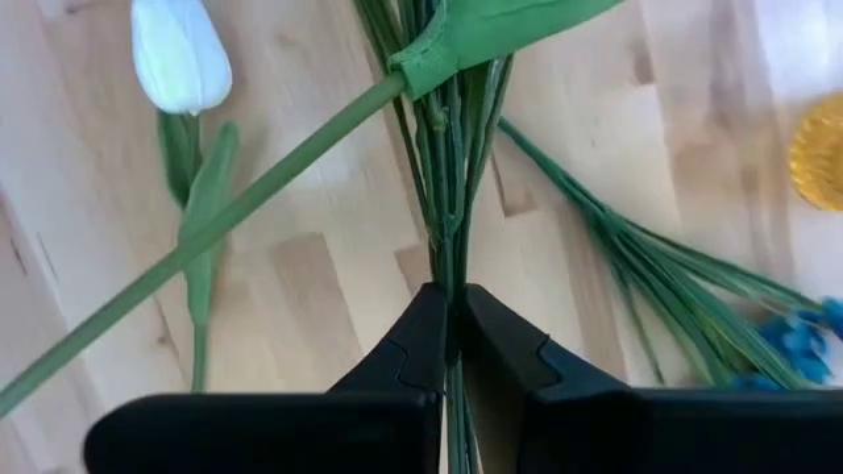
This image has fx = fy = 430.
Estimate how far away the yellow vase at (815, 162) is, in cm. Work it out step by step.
Actual size ~ 4.9 cm
Endpoints: (815, 105), (815, 204)
Apparent size = 204 - 105 = 99 px
Distance from the camera = focal length * actual size / apparent size = 430 * 4.9 / 99 = 21.3 cm
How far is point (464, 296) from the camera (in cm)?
9.6
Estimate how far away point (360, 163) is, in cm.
20.3
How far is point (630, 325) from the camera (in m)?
0.23
